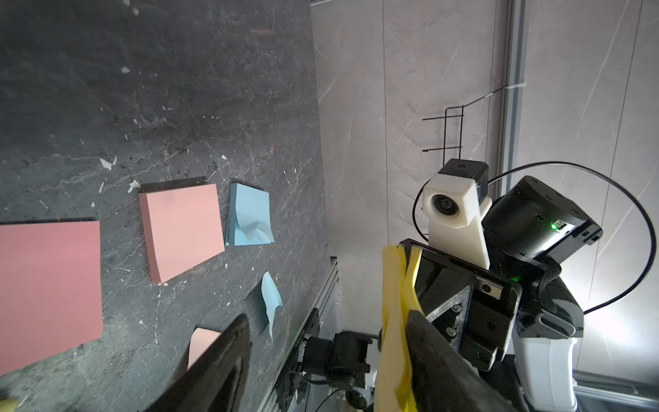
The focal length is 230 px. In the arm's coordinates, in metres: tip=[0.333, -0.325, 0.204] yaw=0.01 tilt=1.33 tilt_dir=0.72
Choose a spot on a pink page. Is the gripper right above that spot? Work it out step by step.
Pink page: pixel (69, 282)
Going straight down, the gripper lands at: (68, 300)
Offset right in the image ≈ -0.001 m
Offset up in the image ≈ 0.010 m
Image right, in the arm's axes = (cos(yaw), sin(yaw)) = (cos(0.01), sin(0.01)) = (1.000, 0.010)
Image up, in the arm's axes = (-sin(yaw), cos(yaw)) = (-0.010, 1.000)
Move = offset right · image right + offset up · image up = -0.001 · (1.000, 0.010) + 0.010 · (-0.010, 1.000) = (-0.001, 0.010) m
Target = tip + move = (0.333, -0.325) + (-0.001, 0.010) = (0.332, -0.315) m
Distance to move = √((-0.001)² + 0.010²) = 0.010 m
Lined up (within 0.02 m)? 0.010 < 0.02, so yes
